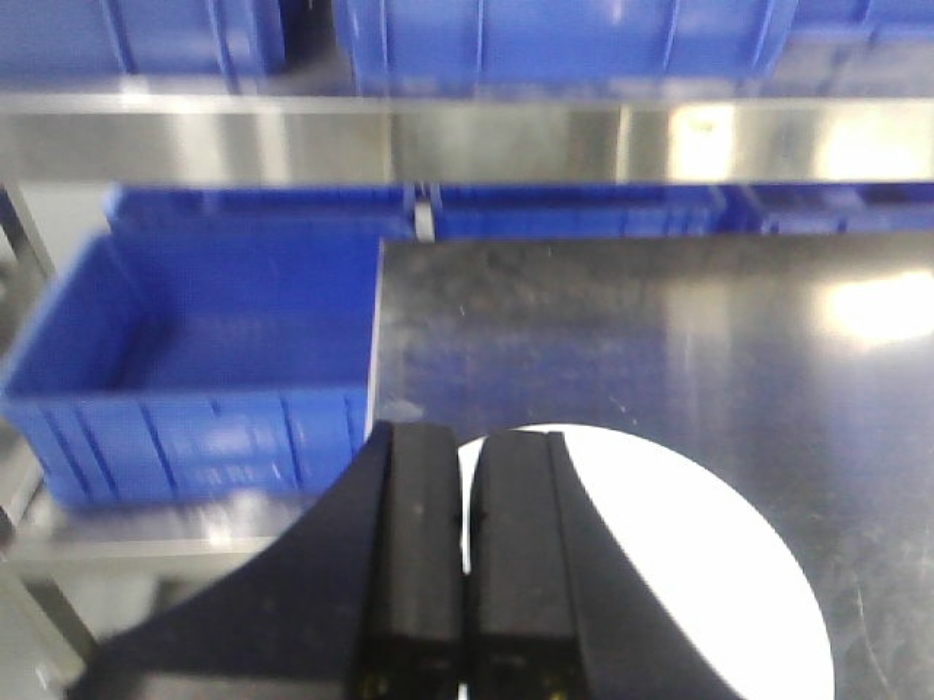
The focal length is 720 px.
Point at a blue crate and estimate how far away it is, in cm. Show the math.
Location: (448, 44)
Endpoints: (343, 45), (782, 45)
Size in pixels = 782 - 343 = 439 px
Real size ≈ 31.1 cm
Depth = focal length × real size / size in pixels = 720 × 31.1 / 439 = 51.0 cm
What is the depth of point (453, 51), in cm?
49.9
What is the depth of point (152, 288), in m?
1.008
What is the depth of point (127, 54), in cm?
47.6
